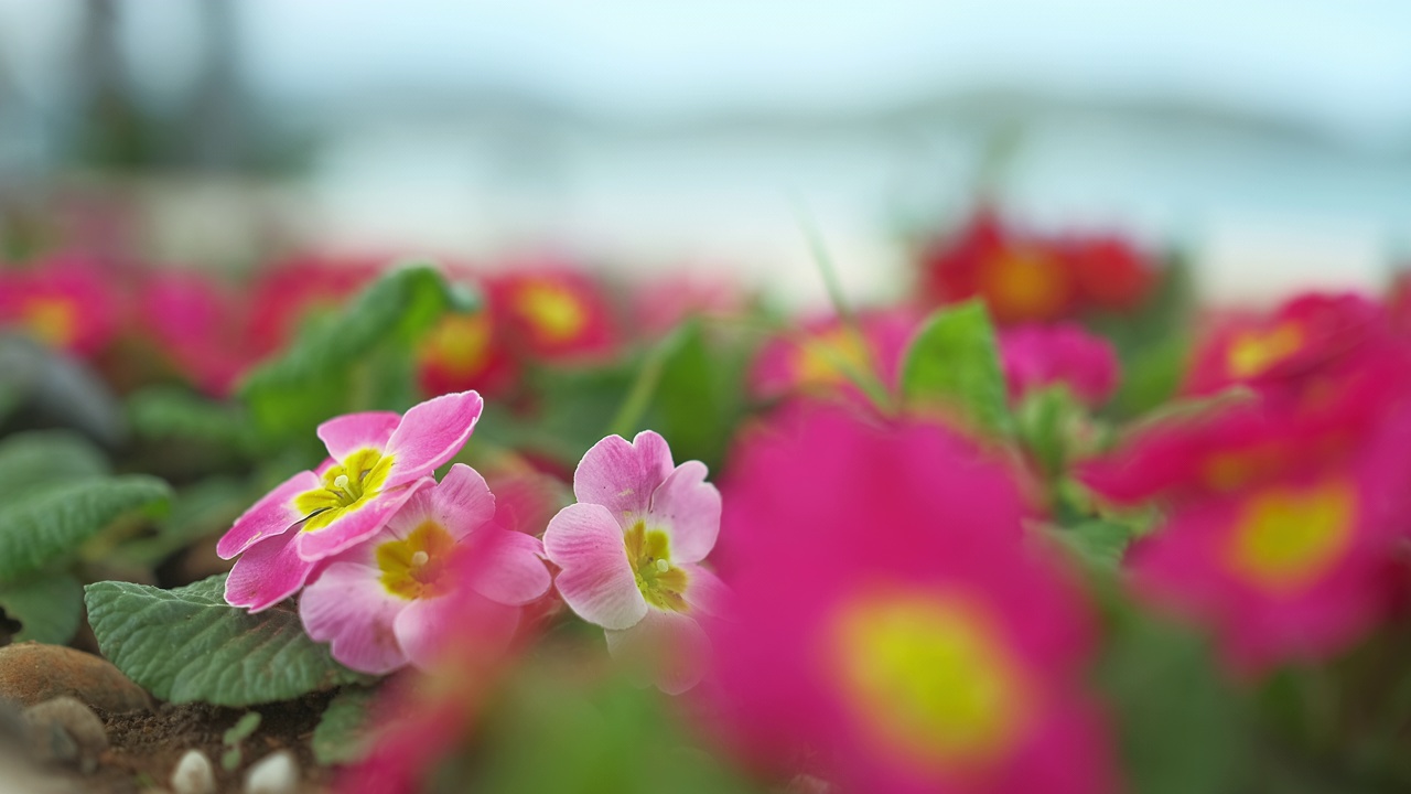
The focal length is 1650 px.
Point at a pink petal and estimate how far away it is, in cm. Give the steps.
Pixel: (356, 523)
Edges: (300, 556), (434, 481)
Span in the image = √((434 − 300)² + (556 − 481)²) = 154 px
Physical span ≈ 1.8 cm
Distance from the camera = focal length × physical span ÷ span in the image = 1650 × 1.8 ÷ 154 = 19.3 cm
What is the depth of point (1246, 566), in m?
0.165
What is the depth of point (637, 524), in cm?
20.2
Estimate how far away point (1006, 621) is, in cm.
15.1
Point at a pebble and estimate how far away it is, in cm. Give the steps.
Pixel: (65, 733)
Edges: (24, 711), (101, 753)
Span in the image = √((101 − 24)² + (753 − 711)²) = 88 px
Physical span ≈ 1.0 cm
Distance from the camera = focal length × physical span ÷ span in the image = 1650 × 1.0 ÷ 88 = 18.8 cm
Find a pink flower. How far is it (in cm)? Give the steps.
Pixel: (343, 493)
Edges: (227, 587), (473, 392)
Span in the image = √((473 − 227)² + (587 − 392)²) = 314 px
Physical span ≈ 3.9 cm
Distance from the camera = focal length × physical span ÷ span in the image = 1650 × 3.9 ÷ 314 = 20.5 cm
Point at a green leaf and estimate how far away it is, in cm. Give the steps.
Pixel: (209, 644)
Edges: (90, 617), (367, 678)
Span in the image = √((367 − 90)² + (678 − 617)²) = 284 px
Physical span ≈ 3.5 cm
Distance from the camera = focal length × physical span ÷ span in the image = 1650 × 3.5 ÷ 284 = 20.3 cm
